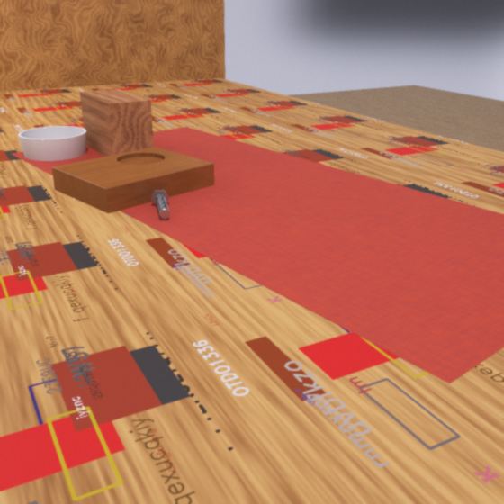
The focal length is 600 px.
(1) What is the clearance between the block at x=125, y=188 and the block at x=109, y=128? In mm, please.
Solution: 40 mm.
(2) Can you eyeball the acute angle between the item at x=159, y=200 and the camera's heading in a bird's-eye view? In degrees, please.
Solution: 13°.
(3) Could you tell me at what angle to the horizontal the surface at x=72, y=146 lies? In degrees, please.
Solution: 83°.
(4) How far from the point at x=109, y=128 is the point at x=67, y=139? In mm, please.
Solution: 48 mm.
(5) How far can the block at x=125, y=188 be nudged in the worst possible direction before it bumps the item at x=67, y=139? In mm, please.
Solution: 86 mm.
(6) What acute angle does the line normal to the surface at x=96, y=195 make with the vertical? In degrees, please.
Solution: 90°.
